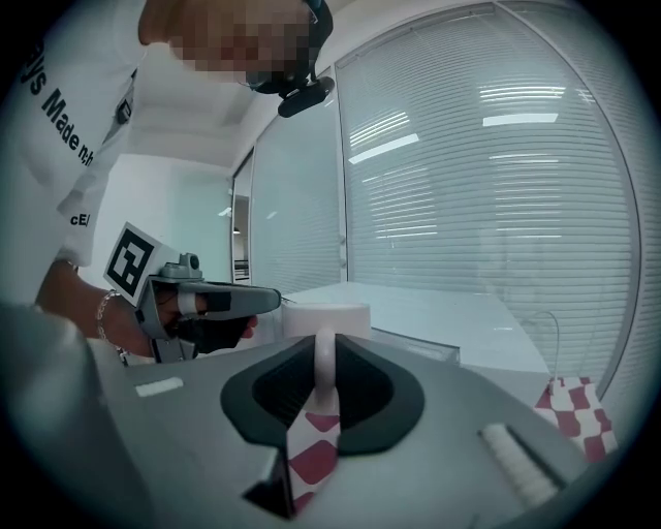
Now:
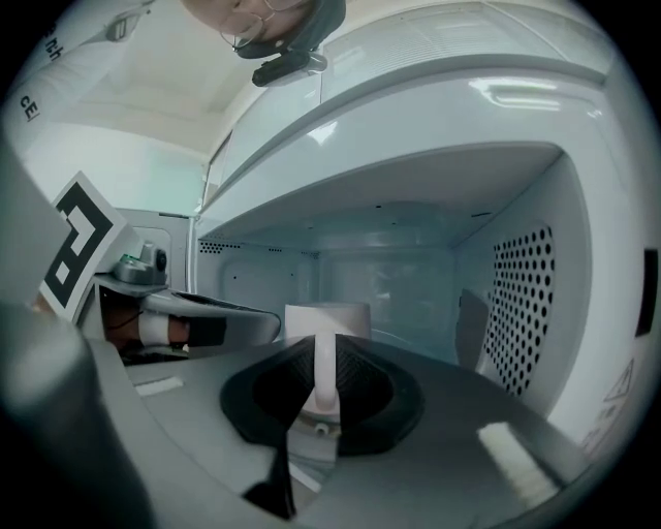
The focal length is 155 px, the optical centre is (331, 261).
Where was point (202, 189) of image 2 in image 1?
[230, 202]
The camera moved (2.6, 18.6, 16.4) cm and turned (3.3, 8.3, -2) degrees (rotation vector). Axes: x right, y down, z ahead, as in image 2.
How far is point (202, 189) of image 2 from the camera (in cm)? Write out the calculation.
Same point in image 1: (230, 202)
Lens distortion: too large to triangulate
Depth: about 191.1 cm
